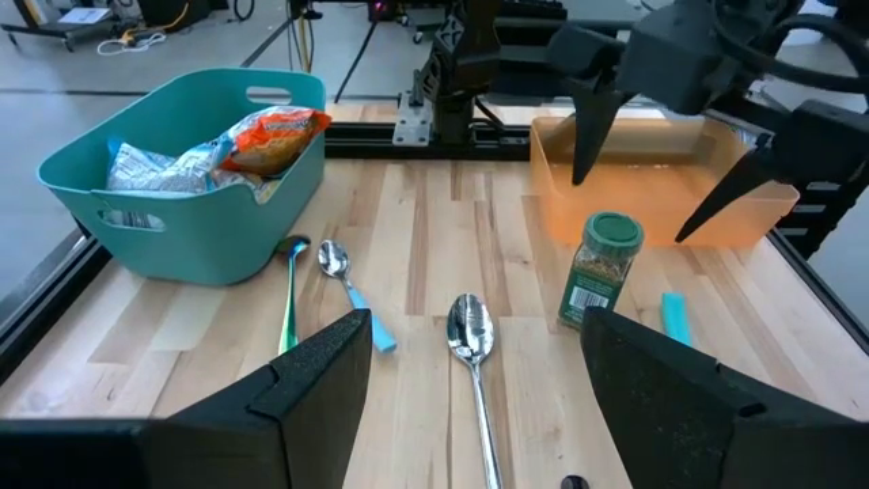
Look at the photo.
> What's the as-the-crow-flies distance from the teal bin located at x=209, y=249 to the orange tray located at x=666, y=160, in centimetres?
roughly 56.5cm
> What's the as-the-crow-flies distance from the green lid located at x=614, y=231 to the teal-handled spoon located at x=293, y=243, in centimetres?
roughly 31.3cm
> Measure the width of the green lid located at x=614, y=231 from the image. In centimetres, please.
roughly 4.1cm
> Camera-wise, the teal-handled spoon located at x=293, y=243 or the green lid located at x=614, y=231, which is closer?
the green lid
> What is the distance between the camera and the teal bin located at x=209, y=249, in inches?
roughly 15.2in
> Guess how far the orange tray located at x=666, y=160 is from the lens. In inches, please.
roughly 23.4in
